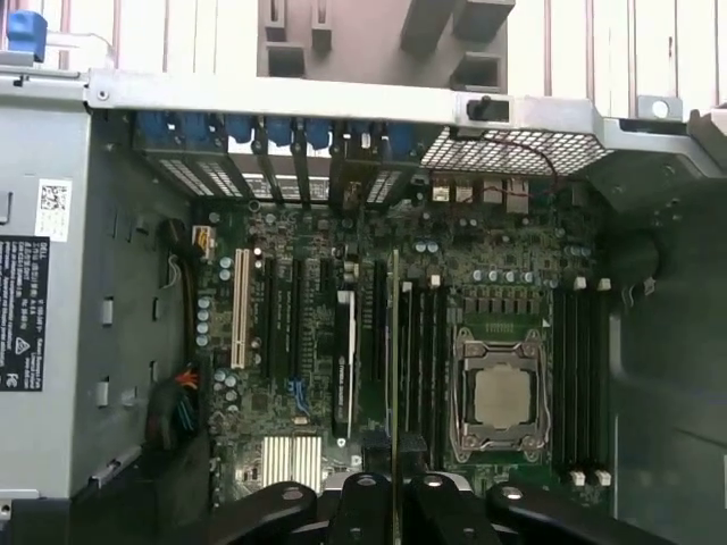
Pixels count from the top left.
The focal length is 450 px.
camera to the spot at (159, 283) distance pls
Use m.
roughly 0.281 m
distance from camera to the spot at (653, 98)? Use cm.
roughly 22.8 cm
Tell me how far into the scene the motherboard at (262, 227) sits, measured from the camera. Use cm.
roughly 34.1 cm
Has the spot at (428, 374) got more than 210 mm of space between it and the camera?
yes
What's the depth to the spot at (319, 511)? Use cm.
roughly 10.5 cm
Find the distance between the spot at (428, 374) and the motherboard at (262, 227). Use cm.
roughly 16.8 cm
